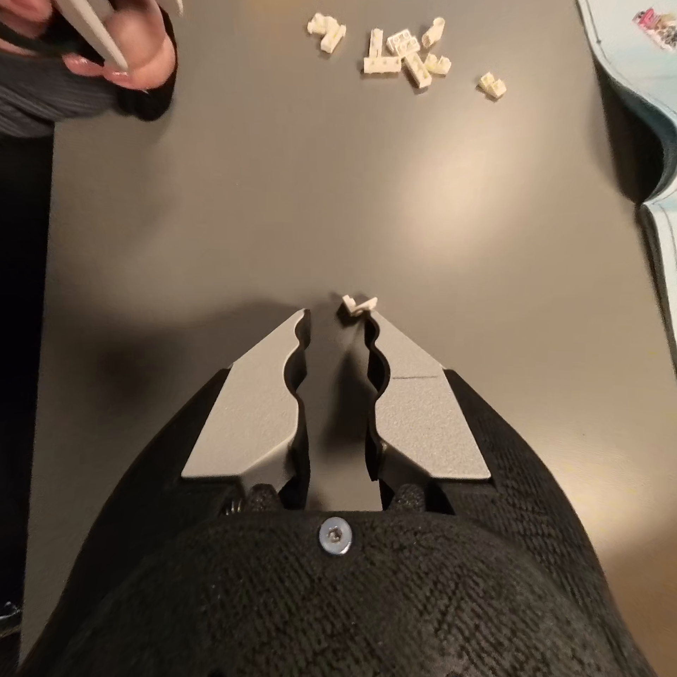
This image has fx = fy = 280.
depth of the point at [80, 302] 16.3 centimetres
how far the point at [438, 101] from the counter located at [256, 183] 13.0 centimetres
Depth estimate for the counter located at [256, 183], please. 17.6 centimetres
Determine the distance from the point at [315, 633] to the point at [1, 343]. 33.4 centimetres
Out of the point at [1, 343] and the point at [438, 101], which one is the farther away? The point at [1, 343]
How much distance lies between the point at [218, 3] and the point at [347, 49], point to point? 10.5 centimetres
